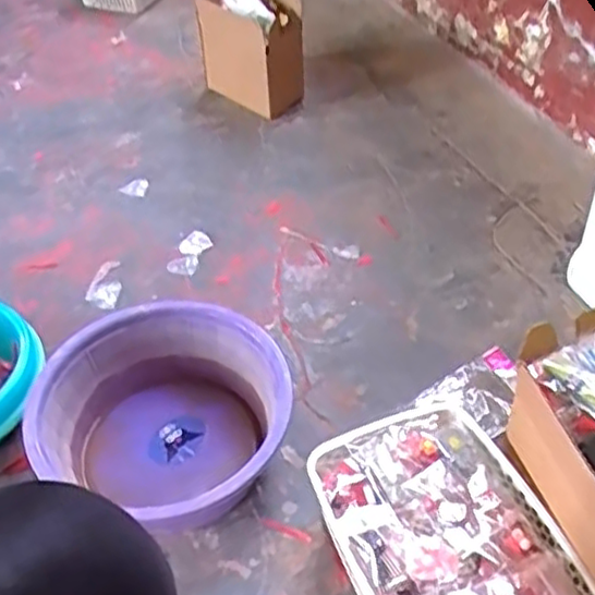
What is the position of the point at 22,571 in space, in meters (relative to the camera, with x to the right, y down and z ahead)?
(-0.118, 0.118, 0.313)

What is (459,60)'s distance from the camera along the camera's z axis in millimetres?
1516

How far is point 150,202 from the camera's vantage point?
1240 mm

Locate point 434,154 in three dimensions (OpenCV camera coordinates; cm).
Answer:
(23.7, -24.8, 129.9)

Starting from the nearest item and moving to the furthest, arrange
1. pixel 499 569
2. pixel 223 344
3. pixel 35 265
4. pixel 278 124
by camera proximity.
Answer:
pixel 499 569
pixel 223 344
pixel 35 265
pixel 278 124

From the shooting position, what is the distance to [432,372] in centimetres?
96.6

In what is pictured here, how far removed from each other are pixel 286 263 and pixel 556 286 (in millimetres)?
391

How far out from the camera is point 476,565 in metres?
0.689

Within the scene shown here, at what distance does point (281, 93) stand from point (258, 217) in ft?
1.001

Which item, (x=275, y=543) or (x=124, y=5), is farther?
(x=124, y=5)

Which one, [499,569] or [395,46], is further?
[395,46]

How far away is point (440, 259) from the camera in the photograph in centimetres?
112.0

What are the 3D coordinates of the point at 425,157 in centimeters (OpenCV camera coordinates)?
(22.0, -24.0, 128.5)

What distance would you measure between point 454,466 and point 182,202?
2.215 ft

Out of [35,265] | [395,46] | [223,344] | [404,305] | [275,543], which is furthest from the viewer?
[395,46]

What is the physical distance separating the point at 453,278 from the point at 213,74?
0.623 metres

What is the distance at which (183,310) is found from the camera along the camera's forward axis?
0.935 metres

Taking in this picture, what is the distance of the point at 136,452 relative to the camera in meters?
0.888

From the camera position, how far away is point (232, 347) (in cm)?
90.3

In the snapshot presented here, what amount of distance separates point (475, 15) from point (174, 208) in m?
0.697

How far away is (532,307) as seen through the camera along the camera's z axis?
1035mm

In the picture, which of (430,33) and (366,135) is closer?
(366,135)

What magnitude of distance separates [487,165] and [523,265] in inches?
10.10
